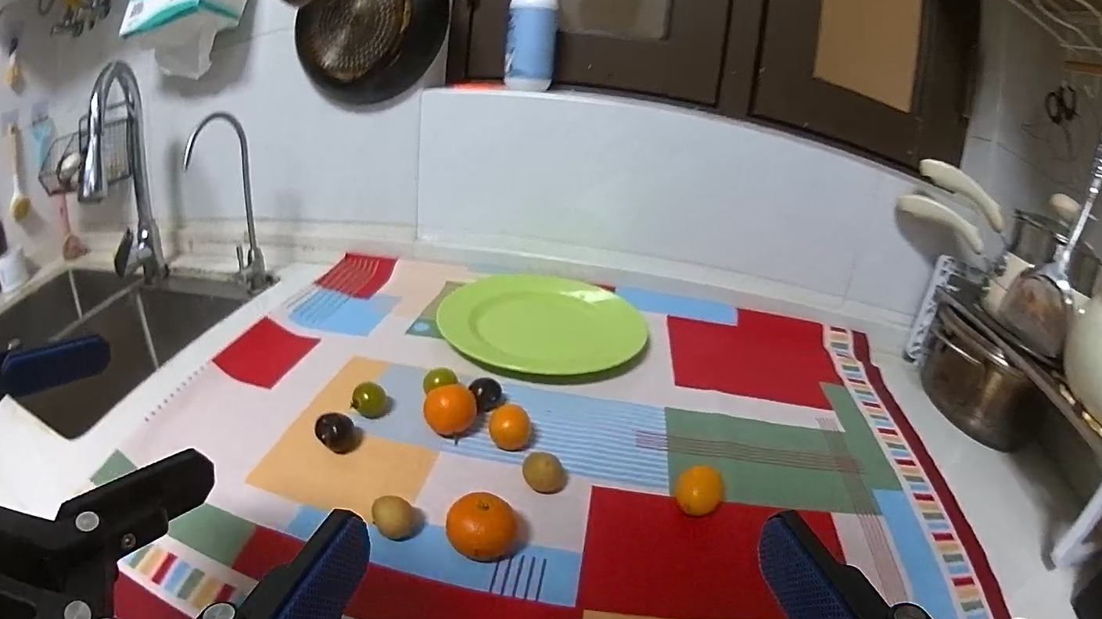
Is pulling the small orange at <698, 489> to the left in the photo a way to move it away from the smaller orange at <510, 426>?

no

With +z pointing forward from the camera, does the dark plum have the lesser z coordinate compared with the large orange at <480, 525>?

no

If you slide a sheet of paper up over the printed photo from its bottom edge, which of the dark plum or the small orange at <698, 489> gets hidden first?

the small orange

